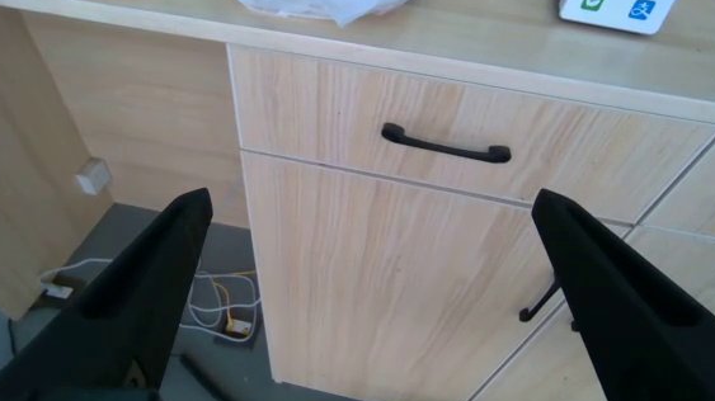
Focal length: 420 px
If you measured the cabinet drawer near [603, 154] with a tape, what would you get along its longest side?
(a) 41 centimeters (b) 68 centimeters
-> (a) 41 centimeters
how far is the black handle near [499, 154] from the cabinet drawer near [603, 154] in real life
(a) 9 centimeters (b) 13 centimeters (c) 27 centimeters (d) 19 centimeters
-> (a) 9 centimeters
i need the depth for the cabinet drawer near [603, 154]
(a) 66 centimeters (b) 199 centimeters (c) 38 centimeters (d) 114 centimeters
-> (c) 38 centimeters
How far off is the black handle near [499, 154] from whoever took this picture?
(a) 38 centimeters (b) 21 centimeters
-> (a) 38 centimeters
